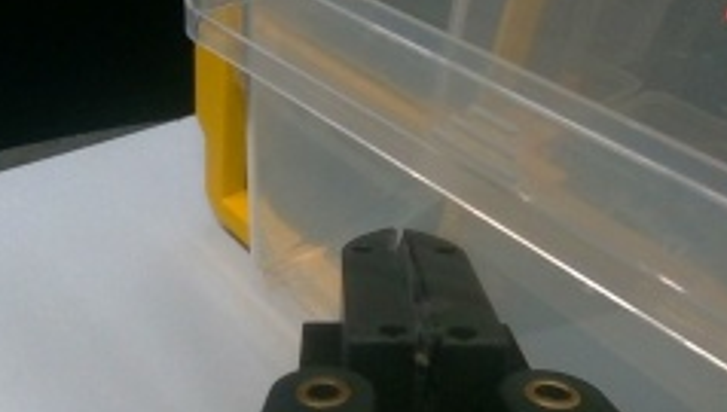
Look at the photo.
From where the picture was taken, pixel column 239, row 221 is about 0.32 m away.
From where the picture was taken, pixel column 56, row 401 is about 0.25 m away.
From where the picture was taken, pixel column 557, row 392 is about 0.07 m away.
